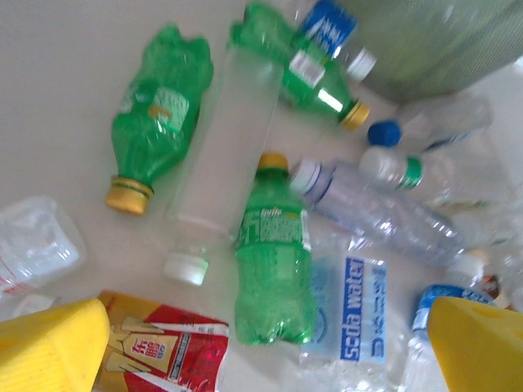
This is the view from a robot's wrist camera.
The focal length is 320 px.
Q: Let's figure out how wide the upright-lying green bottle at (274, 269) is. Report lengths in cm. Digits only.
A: 5.8
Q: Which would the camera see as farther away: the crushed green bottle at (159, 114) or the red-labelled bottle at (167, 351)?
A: crushed green bottle
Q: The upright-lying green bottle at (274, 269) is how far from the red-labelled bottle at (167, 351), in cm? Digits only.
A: 8.8
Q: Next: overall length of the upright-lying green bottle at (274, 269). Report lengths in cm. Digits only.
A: 14.1
